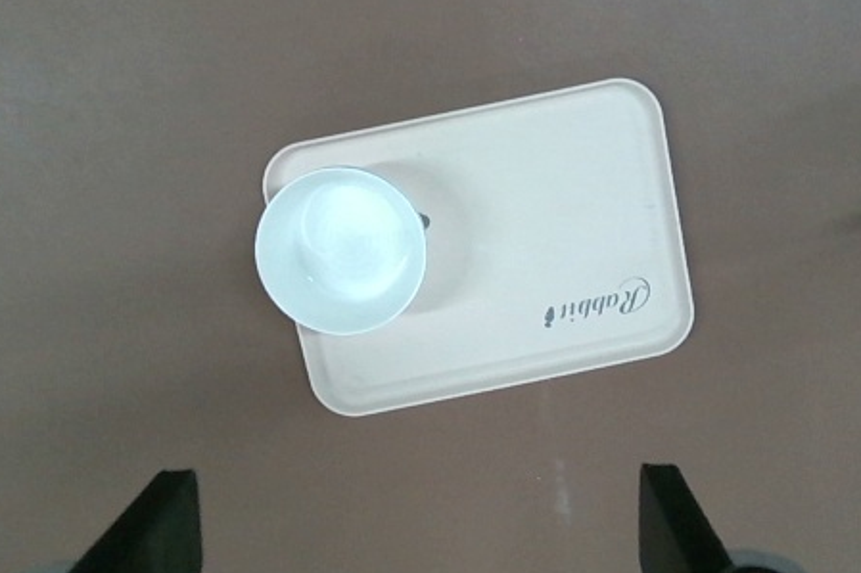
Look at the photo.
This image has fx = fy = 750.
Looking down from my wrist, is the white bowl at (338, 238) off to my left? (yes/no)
yes
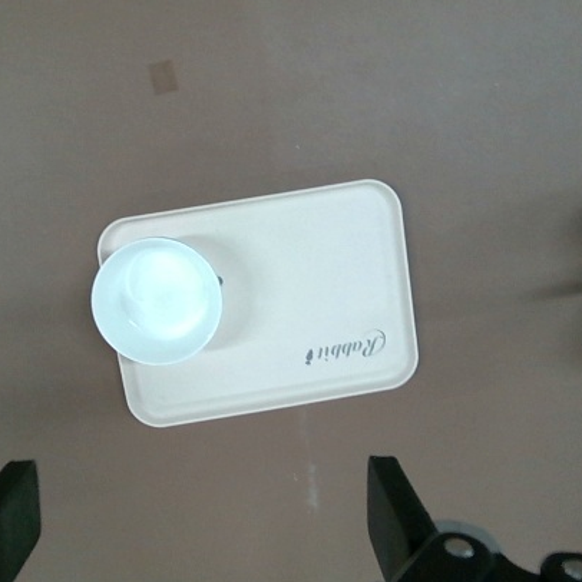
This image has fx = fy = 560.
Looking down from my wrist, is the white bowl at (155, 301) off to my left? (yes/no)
yes
